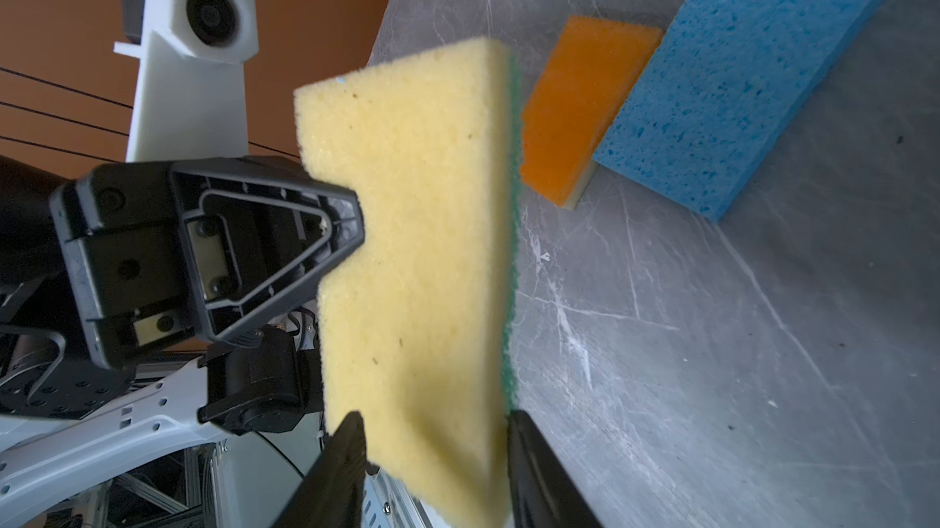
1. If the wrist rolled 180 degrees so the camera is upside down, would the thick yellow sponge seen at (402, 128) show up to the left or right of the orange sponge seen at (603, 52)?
right
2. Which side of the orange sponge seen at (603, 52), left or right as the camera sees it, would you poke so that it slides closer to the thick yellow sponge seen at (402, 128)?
right
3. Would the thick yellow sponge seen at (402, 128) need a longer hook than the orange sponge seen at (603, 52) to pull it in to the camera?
no
